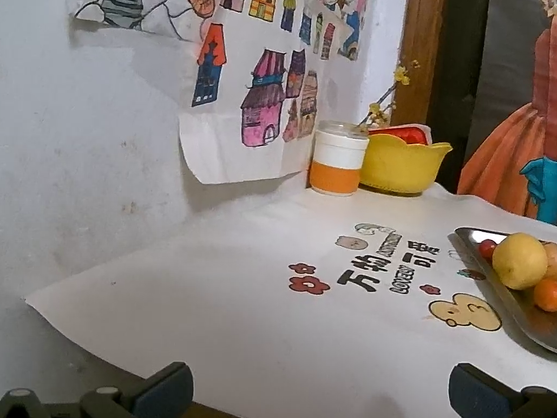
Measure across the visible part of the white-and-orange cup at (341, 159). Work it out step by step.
Real size: about 7.5 cm
Edge pixels: (313, 155), (362, 162)
Size in the image = sqrt((362 - 313)^2 + (162 - 155)^2) = 49 px
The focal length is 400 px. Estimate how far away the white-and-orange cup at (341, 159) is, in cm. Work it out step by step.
Depth = focal length * real size / size in the image = 400 * 7.5 / 49 = 61.2 cm
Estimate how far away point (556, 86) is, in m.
0.84
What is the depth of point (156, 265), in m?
0.28
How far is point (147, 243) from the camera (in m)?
0.32
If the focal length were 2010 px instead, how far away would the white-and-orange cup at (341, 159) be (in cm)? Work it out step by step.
Depth = focal length * real size / size in the image = 2010 * 7.5 / 49 = 307.7 cm
